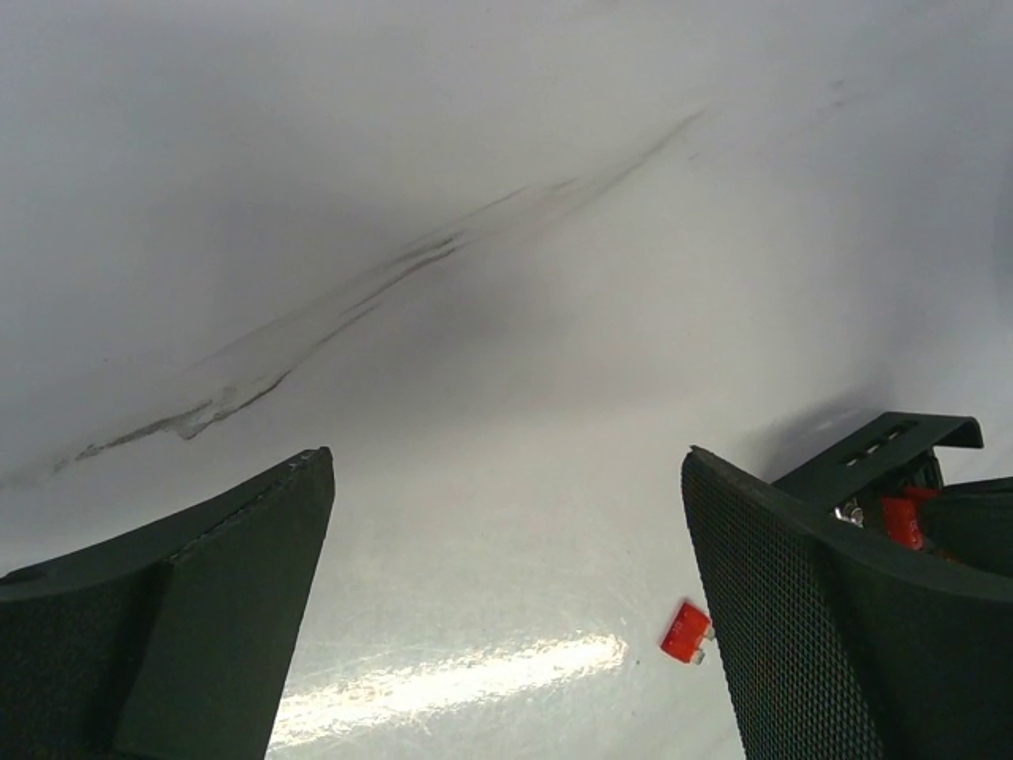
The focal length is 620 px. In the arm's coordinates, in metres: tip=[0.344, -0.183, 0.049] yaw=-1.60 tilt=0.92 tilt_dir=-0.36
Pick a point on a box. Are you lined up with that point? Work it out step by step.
Box: at (855, 463)
Where the gripper would land if it went straight down: (432, 438)
Error right in the image ~ 0.158 m
Error up in the image ~ -0.015 m
Image right, in the arm's axes = (cos(yaw), sin(yaw)) = (cos(-1.60), sin(-1.60)) = (-0.029, -1.000)
Image up, in the arm's axes = (-sin(yaw), cos(yaw)) = (1.000, -0.029)
Move = error right * image right + error up * image up = 0.158 * (-0.029, -1.000) + (-0.015) * (1.000, -0.029) = (-0.020, -0.158) m
Target = tip + move = (0.344, -0.183) + (-0.020, -0.158) = (0.324, -0.341) m
Length of the move = sqrt((-0.020)**2 + (-0.158)**2) = 0.159 m
Lined up (within 0.02 m)? 0.159 >= 0.02, so no
